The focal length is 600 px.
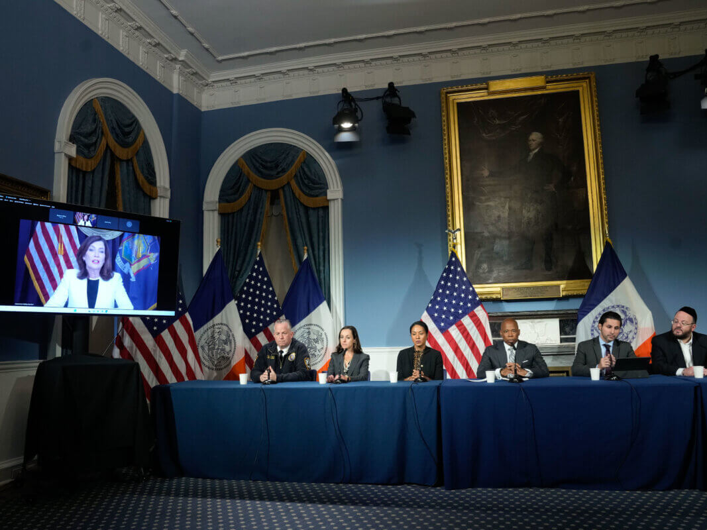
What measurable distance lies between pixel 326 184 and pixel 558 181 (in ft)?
8.85

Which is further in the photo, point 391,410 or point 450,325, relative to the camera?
point 450,325

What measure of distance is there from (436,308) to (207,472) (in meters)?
2.75

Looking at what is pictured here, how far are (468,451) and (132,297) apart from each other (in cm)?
300

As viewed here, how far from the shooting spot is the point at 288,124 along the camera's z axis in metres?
7.53

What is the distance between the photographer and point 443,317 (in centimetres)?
606

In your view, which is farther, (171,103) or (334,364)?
(171,103)

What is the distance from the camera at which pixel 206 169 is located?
302 inches

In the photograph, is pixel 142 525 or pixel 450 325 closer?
pixel 142 525

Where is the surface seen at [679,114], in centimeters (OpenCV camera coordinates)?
(357, -165, 660)

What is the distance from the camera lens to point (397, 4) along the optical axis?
6326mm

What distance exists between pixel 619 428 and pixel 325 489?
2.07 meters

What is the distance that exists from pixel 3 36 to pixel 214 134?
3.28 meters

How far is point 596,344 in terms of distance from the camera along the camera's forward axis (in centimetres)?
513

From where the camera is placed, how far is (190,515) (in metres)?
3.62

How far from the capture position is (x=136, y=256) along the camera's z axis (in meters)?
5.10

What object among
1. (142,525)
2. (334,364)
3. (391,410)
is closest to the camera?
(142,525)

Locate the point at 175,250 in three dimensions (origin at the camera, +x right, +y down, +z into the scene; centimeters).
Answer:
(-164, -13, 542)

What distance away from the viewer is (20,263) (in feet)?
14.0

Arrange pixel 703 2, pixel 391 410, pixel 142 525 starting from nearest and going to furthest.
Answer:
pixel 142 525
pixel 391 410
pixel 703 2

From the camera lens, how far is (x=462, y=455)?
4.17 m

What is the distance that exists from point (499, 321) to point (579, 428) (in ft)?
8.33

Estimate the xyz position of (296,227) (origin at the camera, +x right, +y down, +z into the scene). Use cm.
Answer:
(-70, -46, 727)
